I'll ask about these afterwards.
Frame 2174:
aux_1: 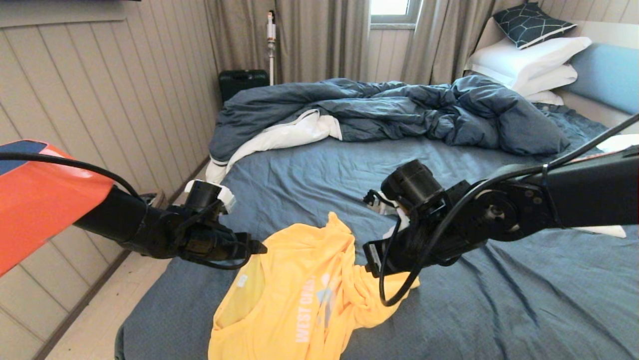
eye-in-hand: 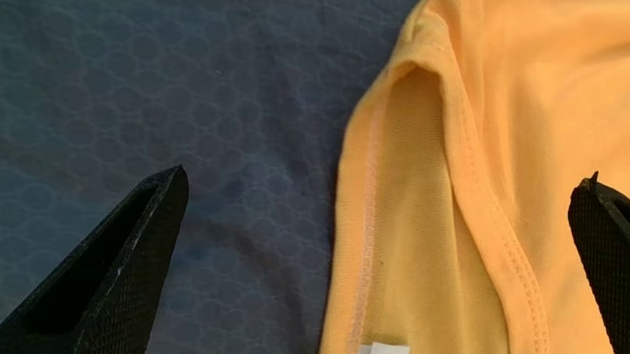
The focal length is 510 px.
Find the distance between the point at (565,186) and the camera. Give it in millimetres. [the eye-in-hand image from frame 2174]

The camera sees the point at (565,186) at a depth of 154 millimeters.

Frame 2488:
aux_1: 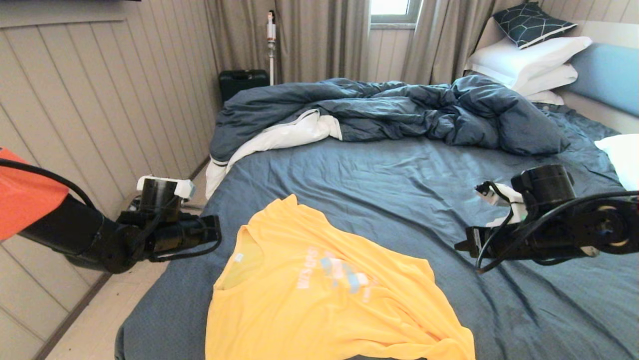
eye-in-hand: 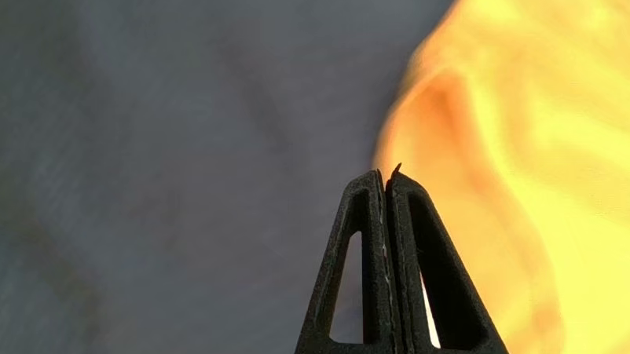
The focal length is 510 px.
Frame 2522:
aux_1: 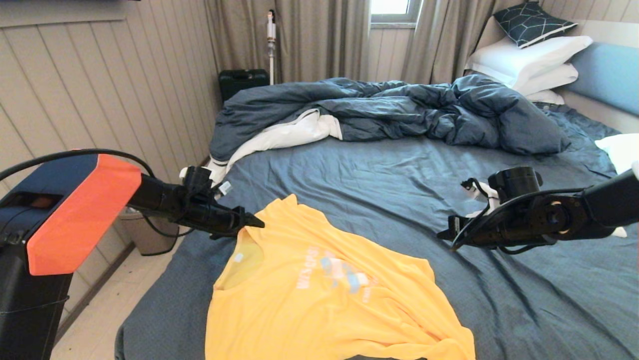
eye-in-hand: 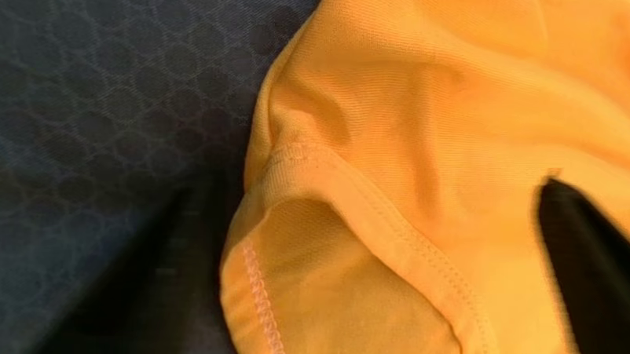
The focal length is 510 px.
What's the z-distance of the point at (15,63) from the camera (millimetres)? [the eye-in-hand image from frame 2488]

The point at (15,63) lies at roughly 180 millimeters from the camera.

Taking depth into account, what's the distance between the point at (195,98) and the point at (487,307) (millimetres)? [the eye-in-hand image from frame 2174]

The point at (195,98) and the point at (487,307) are 107 millimeters apart.

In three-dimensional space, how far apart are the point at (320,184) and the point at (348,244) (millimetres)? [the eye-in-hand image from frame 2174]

The direct distance between the point at (320,184) and the point at (348,244) works out to 26 millimeters.

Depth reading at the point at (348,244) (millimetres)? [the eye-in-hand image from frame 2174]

The range from the camera to the point at (348,244) is 138 millimeters.

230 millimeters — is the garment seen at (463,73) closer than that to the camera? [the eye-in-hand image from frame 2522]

Yes.

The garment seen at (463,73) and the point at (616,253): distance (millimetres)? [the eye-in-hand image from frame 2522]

The real-world distance between the garment seen at (463,73) and the point at (616,253) is approximately 67 millimeters.

